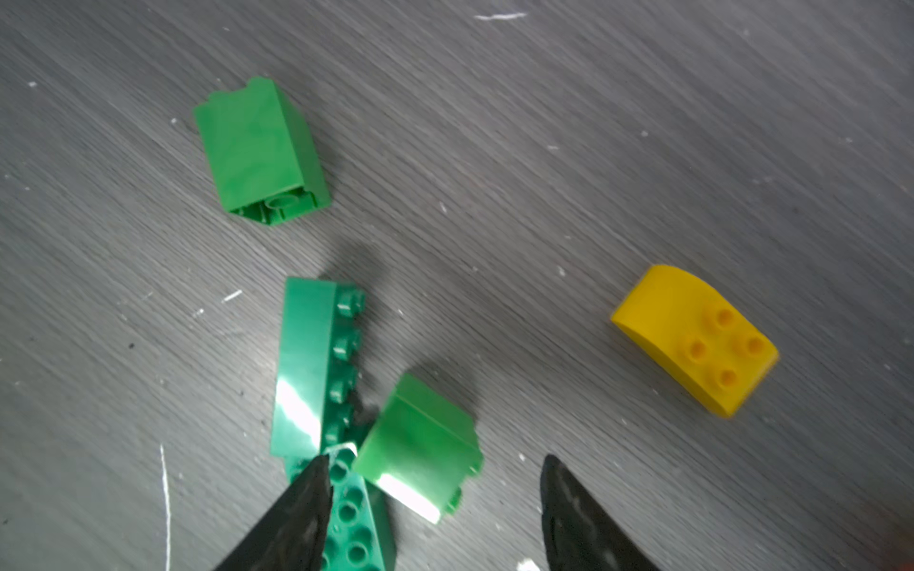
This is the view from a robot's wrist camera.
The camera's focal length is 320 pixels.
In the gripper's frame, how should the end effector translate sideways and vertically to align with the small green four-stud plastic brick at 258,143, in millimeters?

Left: 68 millimeters; up: 80 millimeters

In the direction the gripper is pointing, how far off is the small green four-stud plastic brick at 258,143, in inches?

~2.5 inches

